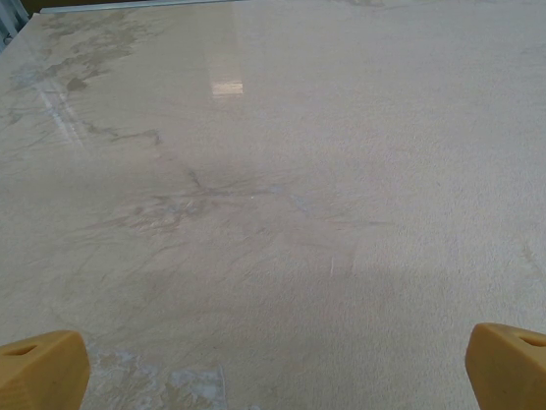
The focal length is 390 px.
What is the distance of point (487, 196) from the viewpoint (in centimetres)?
20.4

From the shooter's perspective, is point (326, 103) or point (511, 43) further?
point (511, 43)

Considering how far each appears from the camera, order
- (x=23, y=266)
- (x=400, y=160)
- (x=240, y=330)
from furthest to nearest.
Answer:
(x=400, y=160), (x=23, y=266), (x=240, y=330)

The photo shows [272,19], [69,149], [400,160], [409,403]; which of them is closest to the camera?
[409,403]

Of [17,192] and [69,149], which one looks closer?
[17,192]

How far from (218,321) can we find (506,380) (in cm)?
11.6

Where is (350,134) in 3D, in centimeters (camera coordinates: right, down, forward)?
(4.8, -4.4, 24.1)

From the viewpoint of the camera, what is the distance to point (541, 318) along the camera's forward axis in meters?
0.161

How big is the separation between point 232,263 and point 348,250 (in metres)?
0.057

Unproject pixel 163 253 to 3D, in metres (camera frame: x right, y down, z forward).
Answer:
(-0.055, 0.024, 0.194)

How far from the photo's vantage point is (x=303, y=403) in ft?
0.479

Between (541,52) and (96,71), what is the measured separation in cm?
34.4

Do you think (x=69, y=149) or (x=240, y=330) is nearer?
(x=240, y=330)

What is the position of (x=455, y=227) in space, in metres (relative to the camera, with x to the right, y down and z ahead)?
(0.091, 0.011, 0.193)

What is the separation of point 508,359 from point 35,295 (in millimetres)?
193

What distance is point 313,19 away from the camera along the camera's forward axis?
1.120 feet

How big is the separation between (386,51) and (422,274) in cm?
19.6

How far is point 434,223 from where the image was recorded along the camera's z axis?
0.639ft

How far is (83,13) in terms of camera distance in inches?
15.01

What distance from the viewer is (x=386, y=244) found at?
18.9 centimetres

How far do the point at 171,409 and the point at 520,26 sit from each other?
368 millimetres

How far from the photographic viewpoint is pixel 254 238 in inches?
7.71

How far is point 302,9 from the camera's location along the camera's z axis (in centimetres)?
35.4
